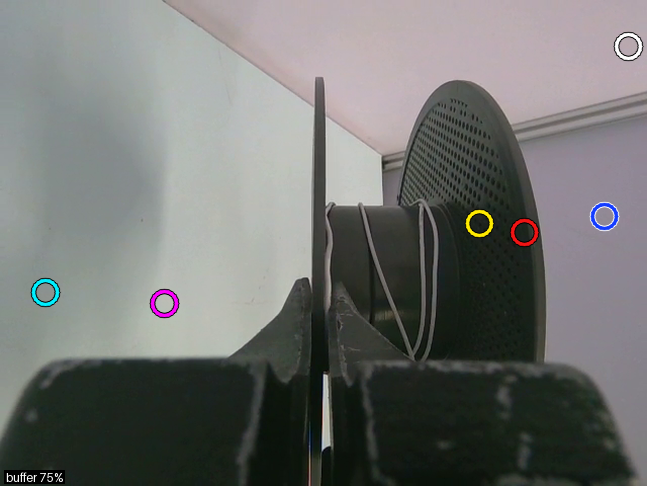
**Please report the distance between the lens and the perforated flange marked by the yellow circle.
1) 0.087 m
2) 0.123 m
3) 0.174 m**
3

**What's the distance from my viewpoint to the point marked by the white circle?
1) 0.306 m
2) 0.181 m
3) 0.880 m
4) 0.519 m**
4

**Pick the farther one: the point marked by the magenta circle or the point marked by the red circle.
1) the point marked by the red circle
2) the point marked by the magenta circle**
2

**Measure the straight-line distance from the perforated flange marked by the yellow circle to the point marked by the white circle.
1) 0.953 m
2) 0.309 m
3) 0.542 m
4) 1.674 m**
3

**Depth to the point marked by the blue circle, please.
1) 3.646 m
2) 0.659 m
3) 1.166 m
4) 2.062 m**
2

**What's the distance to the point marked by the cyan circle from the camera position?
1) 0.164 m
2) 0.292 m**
2

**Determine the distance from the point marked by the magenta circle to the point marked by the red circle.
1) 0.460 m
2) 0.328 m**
2

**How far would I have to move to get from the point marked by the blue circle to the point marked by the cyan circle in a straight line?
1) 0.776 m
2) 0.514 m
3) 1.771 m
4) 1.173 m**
1

